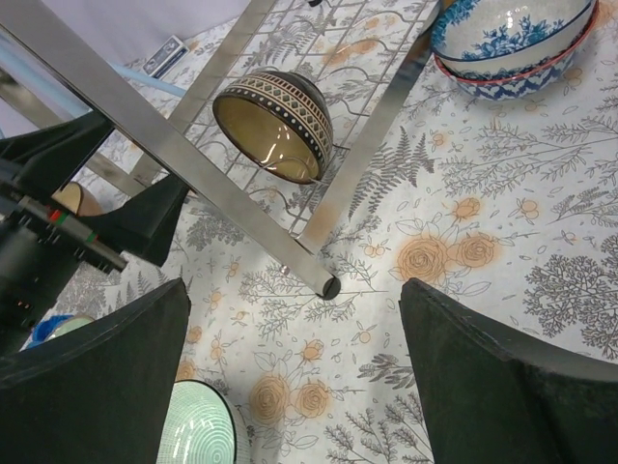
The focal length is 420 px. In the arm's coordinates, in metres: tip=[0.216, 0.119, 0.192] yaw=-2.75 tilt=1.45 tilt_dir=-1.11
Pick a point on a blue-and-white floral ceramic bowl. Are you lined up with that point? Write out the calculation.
Blue-and-white floral ceramic bowl: at (497, 38)
Where the gripper would land if it went straight down: (435, 388)
Gap right in the image ≈ 0.113 m
Gap up in the image ≈ 0.280 m
Image right, in the arm's axes = (cos(yaw), sin(yaw)) = (cos(-2.75), sin(-2.75)) = (-0.924, -0.382)
Image up, in the arm's axes = (-sin(yaw), cos(yaw)) = (0.382, -0.924)
Move = gap right · image right + gap up · image up = 0.113 · (-0.924, -0.382) + 0.280 · (0.382, -0.924) = (0.003, -0.302) m
Target = tip + move = (0.216, 0.119) + (0.003, -0.302) = (0.219, -0.183) m
Length of the move = √(0.003² + (-0.302)²) = 0.302 m
Lined up (within 0.02 m)? 0.302 ≥ 0.02, so no
